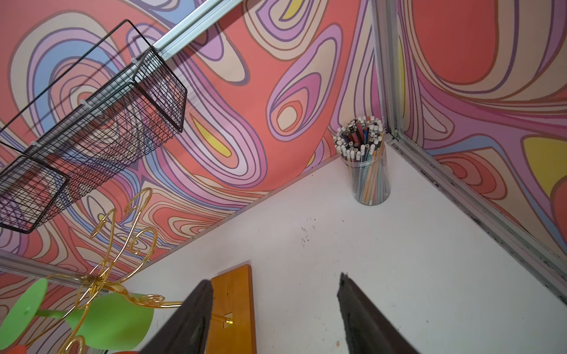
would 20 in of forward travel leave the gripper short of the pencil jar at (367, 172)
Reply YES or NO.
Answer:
NO
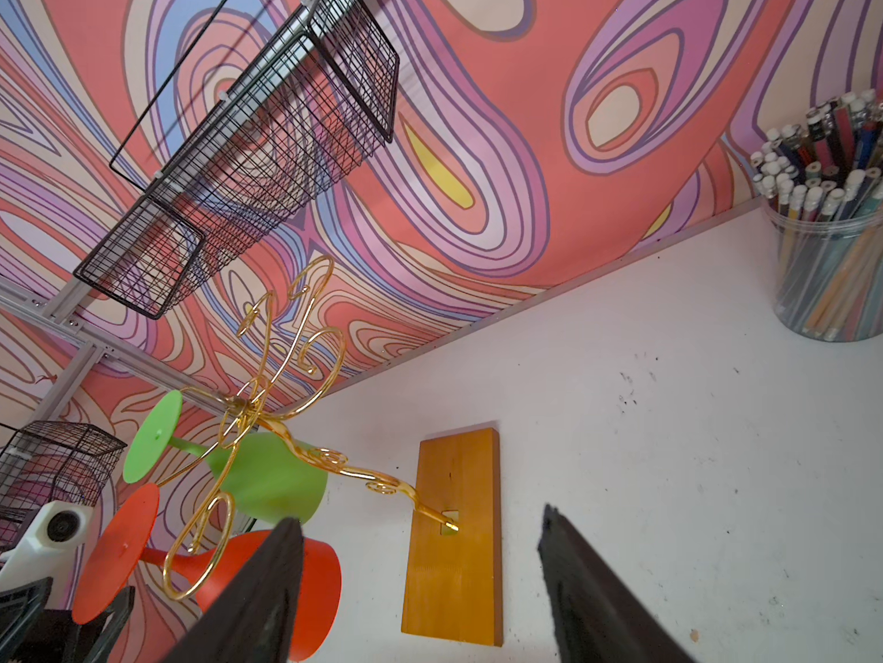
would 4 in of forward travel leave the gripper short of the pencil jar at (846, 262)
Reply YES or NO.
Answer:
YES
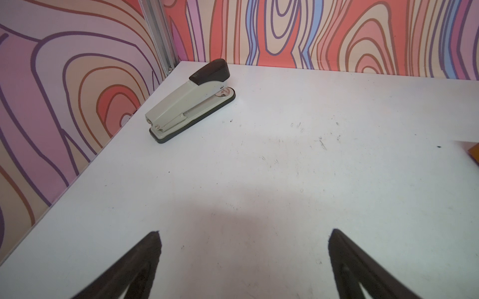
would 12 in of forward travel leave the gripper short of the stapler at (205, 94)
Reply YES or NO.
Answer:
NO
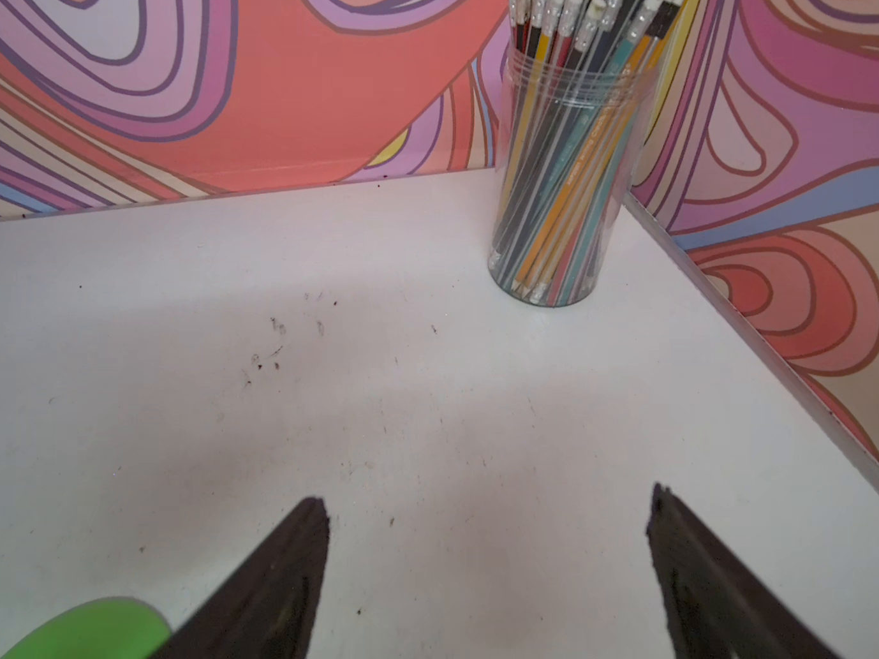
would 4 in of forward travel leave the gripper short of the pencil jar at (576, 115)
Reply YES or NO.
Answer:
YES
